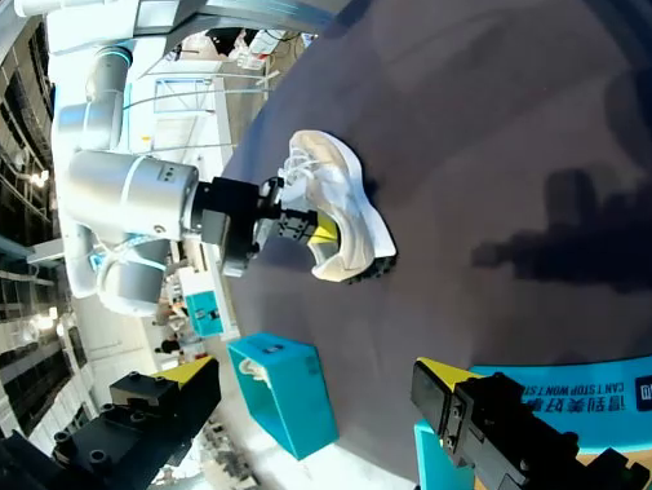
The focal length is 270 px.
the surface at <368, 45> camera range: 14.3 inches
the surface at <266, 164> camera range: 27.5 inches
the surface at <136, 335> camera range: 220.4 inches
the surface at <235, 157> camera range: 34.6 inches
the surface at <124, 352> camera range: 209.6 inches
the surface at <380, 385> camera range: 18.4 inches
